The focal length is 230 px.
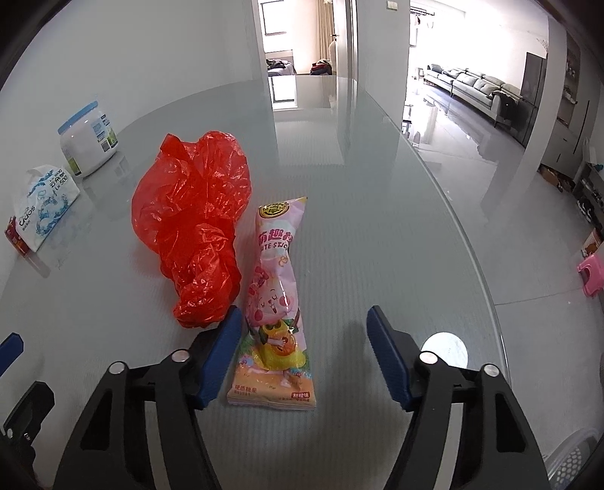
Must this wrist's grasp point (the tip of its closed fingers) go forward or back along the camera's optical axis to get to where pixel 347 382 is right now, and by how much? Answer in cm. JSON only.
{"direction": "back", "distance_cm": 2.2}

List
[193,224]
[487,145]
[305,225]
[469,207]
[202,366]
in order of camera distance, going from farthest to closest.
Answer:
[487,145]
[469,207]
[305,225]
[193,224]
[202,366]

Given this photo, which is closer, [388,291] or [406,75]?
[388,291]

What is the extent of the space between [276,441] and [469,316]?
13.7cm

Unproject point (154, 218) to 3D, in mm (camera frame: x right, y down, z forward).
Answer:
(-96, -25, 126)

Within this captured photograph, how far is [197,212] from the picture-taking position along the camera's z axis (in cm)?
12.5

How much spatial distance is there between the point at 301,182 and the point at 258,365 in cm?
16.3

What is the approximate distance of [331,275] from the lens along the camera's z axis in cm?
14.7

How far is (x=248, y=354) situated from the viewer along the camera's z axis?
109 mm

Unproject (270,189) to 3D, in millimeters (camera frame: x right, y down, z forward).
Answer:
(-30, -63, 207)

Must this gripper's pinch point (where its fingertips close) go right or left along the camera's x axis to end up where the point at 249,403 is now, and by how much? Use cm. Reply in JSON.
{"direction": "left", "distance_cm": 2.8}

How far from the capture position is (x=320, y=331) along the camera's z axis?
0.13 m

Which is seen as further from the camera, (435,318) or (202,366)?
(435,318)

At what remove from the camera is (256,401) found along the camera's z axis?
0.308ft

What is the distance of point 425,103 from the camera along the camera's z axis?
2.78 meters

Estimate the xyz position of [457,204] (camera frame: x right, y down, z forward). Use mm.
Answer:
(1055, -362, 1302)

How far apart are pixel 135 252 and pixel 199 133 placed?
0.27 metres

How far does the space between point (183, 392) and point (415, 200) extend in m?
0.21

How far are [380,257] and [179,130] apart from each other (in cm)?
44.8

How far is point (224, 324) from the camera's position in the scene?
0.306 feet

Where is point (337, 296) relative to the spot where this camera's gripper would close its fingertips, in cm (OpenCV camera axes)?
(2.0, -1.3, 0.9)

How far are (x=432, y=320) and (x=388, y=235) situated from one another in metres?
0.07

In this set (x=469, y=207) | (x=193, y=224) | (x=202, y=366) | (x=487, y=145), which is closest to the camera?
(x=202, y=366)

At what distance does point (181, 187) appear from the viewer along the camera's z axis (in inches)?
5.27

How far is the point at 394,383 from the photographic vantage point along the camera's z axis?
0.07m

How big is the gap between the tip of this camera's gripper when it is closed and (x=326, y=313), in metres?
0.01

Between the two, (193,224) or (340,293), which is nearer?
(193,224)
